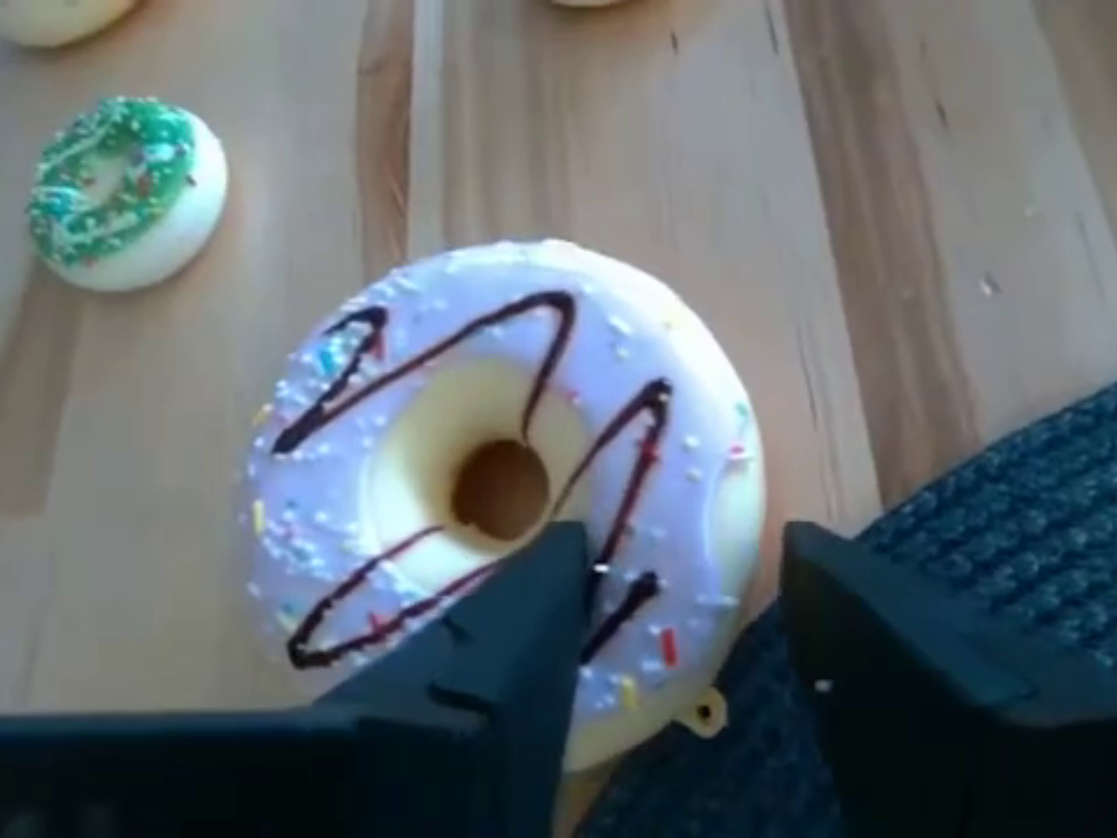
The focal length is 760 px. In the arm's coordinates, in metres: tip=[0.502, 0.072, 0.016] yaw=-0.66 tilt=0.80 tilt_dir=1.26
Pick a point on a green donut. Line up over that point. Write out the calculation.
Green donut: at (136, 131)
Where the gripper would land: (693, 550)
Gap right in the image ≈ -0.129 m
Gap up in the image ≈ 0.105 m
Image right, in the arm's axes = (cos(yaw), sin(yaw)) = (cos(-0.66), sin(-0.66)) = (0.790, -0.613)
Image up, in the arm's axes = (-sin(yaw), cos(yaw)) = (0.613, 0.790)
Move = gap right × image right + gap up × image up = -0.129 × (0.790, -0.613) + 0.105 × (0.613, 0.790) = (-0.038, 0.162) m
Goal = tip + move = (0.502, 0.072) + (-0.038, 0.162) = (0.464, 0.234) m
Length of the move = √((-0.038)² + 0.162²) = 0.166 m
Lined up before the move (within 0.02 m)? 0.166 ≥ 0.02, so no
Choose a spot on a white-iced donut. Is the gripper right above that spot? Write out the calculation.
White-iced donut: at (513, 345)
Where the gripper would land: (693, 550)
Gap right in the image ≈ -0.020 m
Gap up in the image ≈ 0.025 m
Image right, in the arm's axes = (cos(yaw), sin(yaw)) = (cos(-0.66), sin(-0.66)) = (0.790, -0.613)
Image up, in the arm's axes = (-sin(yaw), cos(yaw)) = (0.613, 0.790)
Move = gap right × image right + gap up × image up = -0.020 × (0.790, -0.613) + 0.025 × (0.613, 0.790) = (0.000, 0.032) m
Goal = tip + move = (0.502, 0.072) + (0.000, 0.032) = (0.502, 0.104) m
Length of the move = √(0.000² + 0.032²) = 0.032 m
Lined up (within 0.02 m)? 0.032 ≥ 0.02, so no
